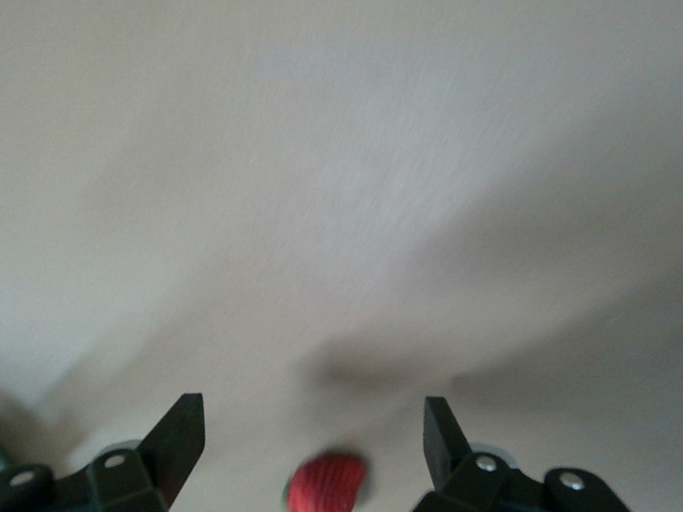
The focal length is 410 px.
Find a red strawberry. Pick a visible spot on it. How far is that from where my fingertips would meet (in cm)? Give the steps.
Where the fingertips would meet: at (316, 407), depth ~ 16.4 cm
Red strawberry: at (326, 482), depth ~ 19.3 cm
Ahead = object depth - fingertip depth = 19.3 - 16.4 = 2.9 cm
Right of the fingertips ~ 0.2 cm
Down from the fingertips ~ 4.6 cm
Straight-line distance = sqrt(ahead**2 + right**2 + down**2) = sqrt(2.9**2 + 0.2**2 + 4.6**2) = 5.4 cm
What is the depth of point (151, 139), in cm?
21.5
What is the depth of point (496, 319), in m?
0.166
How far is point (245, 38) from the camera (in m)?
0.188
